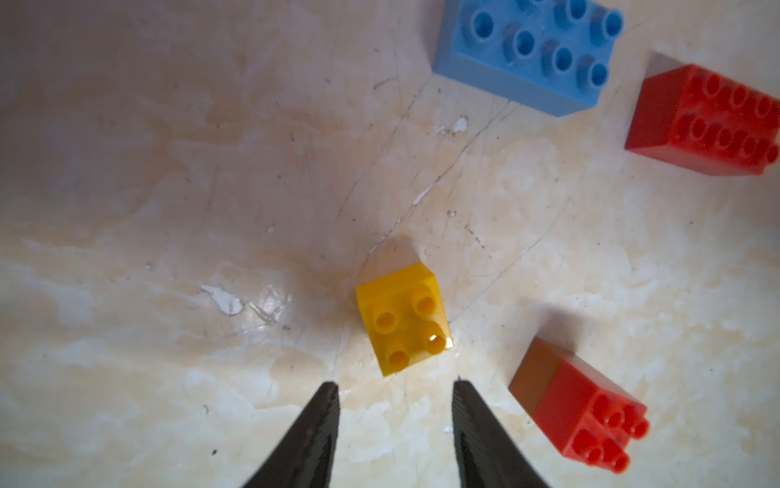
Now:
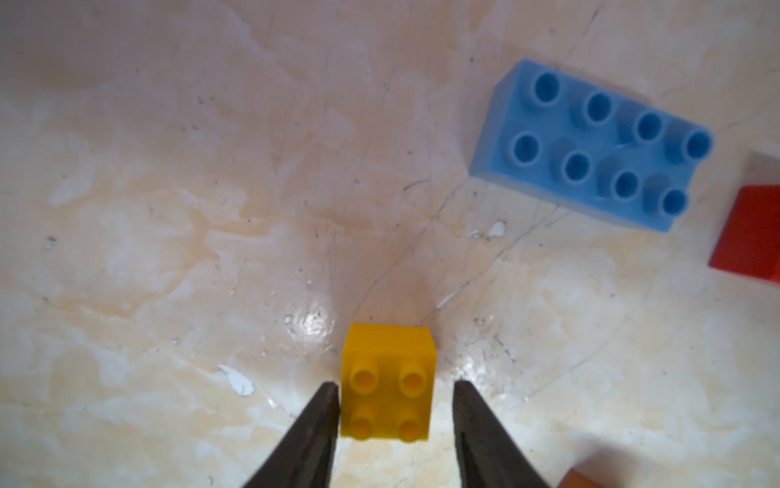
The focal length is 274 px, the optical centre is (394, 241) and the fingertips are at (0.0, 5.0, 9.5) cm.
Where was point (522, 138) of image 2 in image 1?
[480, 15]
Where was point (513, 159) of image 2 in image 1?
[473, 34]
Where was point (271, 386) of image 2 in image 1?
[260, 300]
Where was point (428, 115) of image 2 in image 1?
[391, 12]
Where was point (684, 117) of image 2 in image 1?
[602, 5]
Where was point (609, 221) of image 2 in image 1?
[551, 107]
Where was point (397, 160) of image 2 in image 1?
[365, 58]
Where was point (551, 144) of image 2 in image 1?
[503, 27]
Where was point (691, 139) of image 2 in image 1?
[608, 18]
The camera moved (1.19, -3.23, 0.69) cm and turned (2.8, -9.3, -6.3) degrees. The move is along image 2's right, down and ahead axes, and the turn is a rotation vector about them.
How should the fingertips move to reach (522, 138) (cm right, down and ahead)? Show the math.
Same point in image 1: (480, 15)
Lens distortion: small
With the camera's turn undone = (480, 15) rotated by (-2.8, 9.3, 6.3) degrees = (553, 35)
Shift in y = 35 − 138 = -103 px
Pixels from centre = 35 − 241 = -206 px
Depth = (focal length × move down − pixels from centre × move ahead) ÷ shift = (274 × (-3.23) − (-206) × 0.69) ÷ (-103) = (-885.02 − (-142.14)) ÷ (-103) = -742.88 ÷ (-103) = 7.2 cm
Right of the camera ≈ 3.4 cm
Down from the camera ≈ -2.5 cm
Offset = (right, down, depth) − fingertips = (3.4, -2.5, 7.2) − (0.0, 5.0, 9.5) = (3.4, -7.5, -2.3) cm
Between the fingers? no
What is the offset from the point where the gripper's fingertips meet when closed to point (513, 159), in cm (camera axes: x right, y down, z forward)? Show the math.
Same point in image 1: (473, 34)
Lens distortion: small, but non-square pixels can throw off triangulation
Depth by eye ≈ 8.0 cm
Right of the camera ≈ 3.5 cm
Down from the camera ≈ -2.2 cm
Offset = (right, down, depth) − fingertips = (3.5, -2.2, 8.0) − (0.0, 5.0, 9.5) = (3.5, -7.2, -1.5) cm
Between the fingers? no
